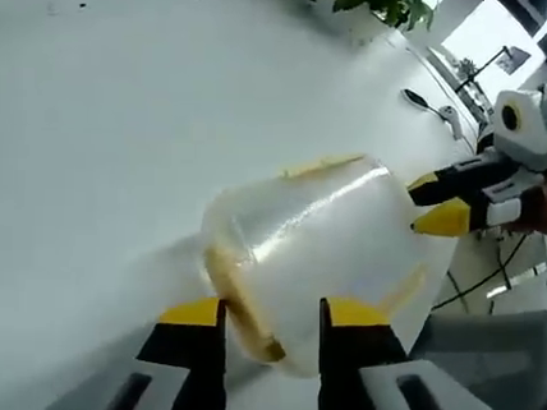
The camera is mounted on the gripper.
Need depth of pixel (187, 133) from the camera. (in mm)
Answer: About 233 mm.
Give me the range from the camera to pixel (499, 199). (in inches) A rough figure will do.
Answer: About 6 in.
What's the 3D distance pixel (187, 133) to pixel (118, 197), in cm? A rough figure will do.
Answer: About 9 cm.
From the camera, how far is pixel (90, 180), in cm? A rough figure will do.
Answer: About 17 cm.
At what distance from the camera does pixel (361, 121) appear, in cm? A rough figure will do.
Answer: About 40 cm.
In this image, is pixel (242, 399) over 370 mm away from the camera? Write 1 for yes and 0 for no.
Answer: 0
